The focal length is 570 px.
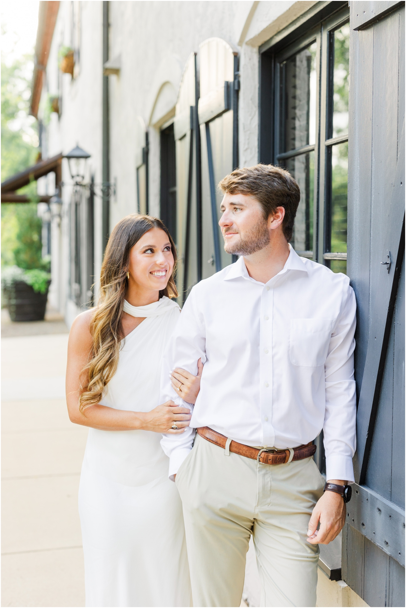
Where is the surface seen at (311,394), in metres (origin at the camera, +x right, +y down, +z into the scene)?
(0.35, 0.29, 1.85)

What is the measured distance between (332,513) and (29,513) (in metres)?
2.58

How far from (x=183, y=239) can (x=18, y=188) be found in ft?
38.4

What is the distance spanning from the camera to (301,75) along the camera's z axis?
10.1 ft

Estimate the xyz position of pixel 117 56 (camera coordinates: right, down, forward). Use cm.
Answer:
(-106, -308, 715)

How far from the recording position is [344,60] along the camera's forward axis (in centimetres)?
560

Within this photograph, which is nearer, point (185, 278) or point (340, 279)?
point (340, 279)

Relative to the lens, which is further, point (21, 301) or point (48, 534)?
point (21, 301)

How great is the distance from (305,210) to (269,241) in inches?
53.5

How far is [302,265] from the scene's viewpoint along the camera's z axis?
1.90m

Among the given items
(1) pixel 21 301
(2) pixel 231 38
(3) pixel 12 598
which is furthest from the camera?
(1) pixel 21 301

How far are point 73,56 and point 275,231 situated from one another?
37.5 feet

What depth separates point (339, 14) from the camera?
2514 millimetres

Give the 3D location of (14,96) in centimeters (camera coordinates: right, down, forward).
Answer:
(-889, -979, 2709)

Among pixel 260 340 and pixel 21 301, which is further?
pixel 21 301

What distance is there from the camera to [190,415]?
209cm

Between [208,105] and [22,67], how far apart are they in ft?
84.7

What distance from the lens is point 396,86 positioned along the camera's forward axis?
169 centimetres

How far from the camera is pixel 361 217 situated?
6.15 feet

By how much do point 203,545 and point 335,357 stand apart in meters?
0.77

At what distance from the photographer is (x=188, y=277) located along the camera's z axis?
445cm

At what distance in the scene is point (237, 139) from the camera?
3.32 meters

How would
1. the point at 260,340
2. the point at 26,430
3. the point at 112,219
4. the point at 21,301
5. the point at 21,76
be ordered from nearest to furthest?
the point at 260,340 < the point at 26,430 < the point at 112,219 < the point at 21,301 < the point at 21,76
